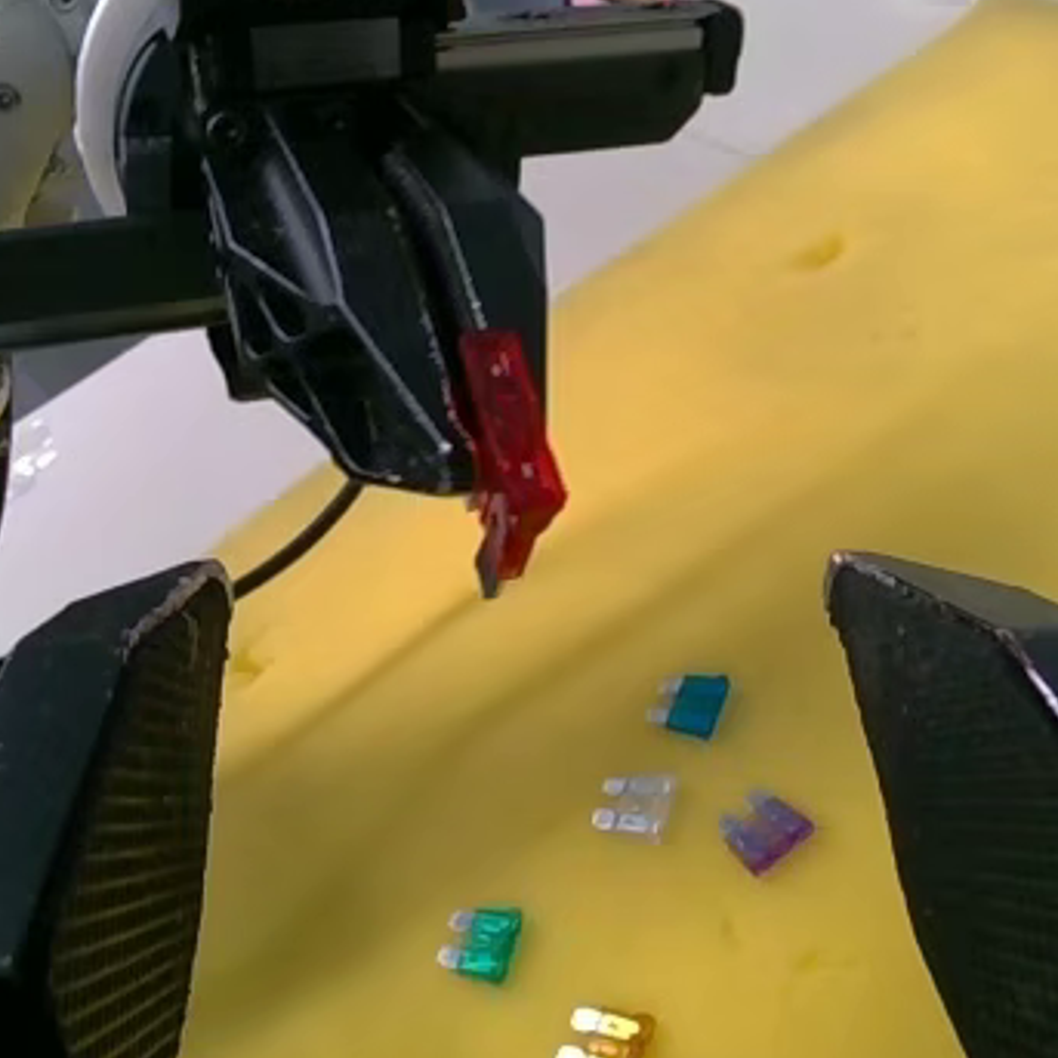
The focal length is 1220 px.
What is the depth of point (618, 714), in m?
0.331
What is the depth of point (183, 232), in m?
0.167
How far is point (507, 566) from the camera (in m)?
0.113
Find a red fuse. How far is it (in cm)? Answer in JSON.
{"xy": [501, 454], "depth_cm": 10.6}
